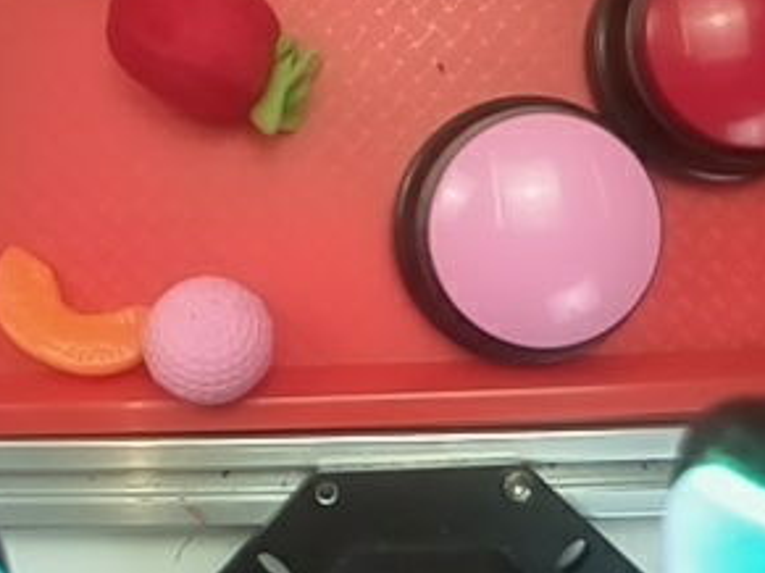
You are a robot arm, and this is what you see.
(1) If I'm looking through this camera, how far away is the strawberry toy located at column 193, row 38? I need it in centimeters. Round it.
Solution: ~25 centimeters
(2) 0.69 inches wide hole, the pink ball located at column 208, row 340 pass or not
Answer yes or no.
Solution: no
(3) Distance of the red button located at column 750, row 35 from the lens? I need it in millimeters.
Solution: ~260 millimeters
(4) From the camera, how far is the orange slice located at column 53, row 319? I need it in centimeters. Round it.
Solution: ~28 centimeters
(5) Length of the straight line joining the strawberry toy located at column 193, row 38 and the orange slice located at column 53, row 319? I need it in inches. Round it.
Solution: ~4 inches
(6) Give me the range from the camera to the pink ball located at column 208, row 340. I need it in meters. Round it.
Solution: ~0.27 meters
